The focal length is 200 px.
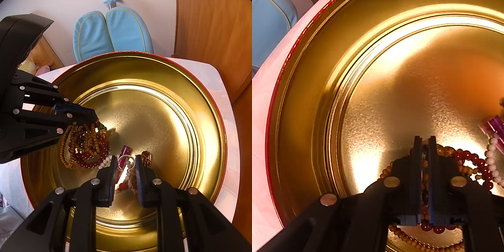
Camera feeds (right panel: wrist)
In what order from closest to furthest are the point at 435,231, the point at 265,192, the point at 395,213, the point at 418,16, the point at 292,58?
1. the point at 395,213
2. the point at 292,58
3. the point at 435,231
4. the point at 418,16
5. the point at 265,192

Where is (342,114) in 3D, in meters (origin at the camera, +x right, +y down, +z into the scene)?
(-0.032, -0.009, 0.175)

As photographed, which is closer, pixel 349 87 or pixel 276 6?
pixel 349 87

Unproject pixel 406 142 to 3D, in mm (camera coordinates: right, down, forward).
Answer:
(24, 14, 164)

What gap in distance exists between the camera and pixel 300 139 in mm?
133

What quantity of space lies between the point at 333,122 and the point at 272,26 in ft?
1.440

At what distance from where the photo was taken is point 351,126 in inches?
6.84

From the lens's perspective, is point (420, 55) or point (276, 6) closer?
point (420, 55)

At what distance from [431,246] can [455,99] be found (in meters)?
0.132

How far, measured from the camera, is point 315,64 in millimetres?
129

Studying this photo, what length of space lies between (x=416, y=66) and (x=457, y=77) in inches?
1.49

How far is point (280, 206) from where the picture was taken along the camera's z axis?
9.7 cm

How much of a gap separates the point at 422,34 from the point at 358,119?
98 millimetres

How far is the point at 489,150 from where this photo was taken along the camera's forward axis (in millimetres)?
146

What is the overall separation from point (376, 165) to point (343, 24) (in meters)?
0.113

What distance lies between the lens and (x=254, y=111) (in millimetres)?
203

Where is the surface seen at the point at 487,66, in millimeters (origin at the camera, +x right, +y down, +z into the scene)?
(100, -53, 157)

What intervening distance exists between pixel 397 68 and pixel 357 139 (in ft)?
0.234

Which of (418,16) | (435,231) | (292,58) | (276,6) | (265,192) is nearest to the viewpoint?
(292,58)

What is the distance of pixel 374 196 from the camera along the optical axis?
7.5 centimetres

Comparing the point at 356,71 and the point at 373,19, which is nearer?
the point at 373,19

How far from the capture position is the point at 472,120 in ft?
0.511

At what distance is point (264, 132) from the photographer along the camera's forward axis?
19.7 cm
